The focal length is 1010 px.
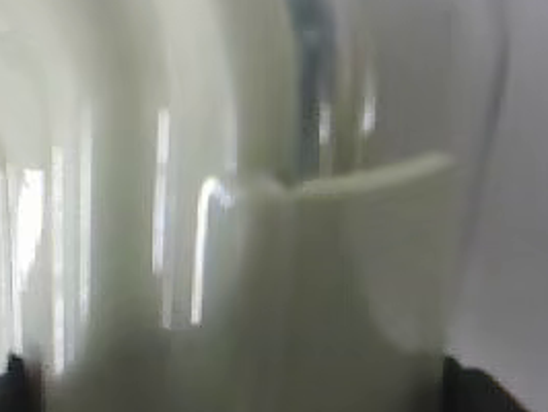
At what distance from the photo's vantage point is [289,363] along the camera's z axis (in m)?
0.09

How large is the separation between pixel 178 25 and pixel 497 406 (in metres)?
0.05

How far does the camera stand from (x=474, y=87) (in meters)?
0.13

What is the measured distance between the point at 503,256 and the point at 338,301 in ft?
0.17

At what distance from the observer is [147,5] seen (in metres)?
0.09

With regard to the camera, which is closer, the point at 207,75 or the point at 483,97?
the point at 207,75

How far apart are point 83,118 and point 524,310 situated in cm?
7.2

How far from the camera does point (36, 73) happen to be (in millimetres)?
92

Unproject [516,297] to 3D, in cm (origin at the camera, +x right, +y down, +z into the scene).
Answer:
(3.2, 1.2, 13.5)

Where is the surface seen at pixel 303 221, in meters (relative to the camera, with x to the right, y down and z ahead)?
(0.002, 0.001, 0.084)

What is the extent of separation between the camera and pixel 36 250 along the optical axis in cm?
9.9

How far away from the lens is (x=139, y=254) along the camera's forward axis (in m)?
0.09

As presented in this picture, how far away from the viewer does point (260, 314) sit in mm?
86

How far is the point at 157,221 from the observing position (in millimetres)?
88

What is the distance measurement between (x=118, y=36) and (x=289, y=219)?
21 mm

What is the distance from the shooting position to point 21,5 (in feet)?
0.30

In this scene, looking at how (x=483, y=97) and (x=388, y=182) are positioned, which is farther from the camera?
(x=483, y=97)

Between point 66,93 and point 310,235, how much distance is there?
25mm

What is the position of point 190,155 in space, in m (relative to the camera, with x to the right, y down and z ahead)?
(-0.007, -0.004, 0.085)

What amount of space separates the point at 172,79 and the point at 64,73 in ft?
0.03

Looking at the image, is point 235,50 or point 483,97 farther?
point 483,97
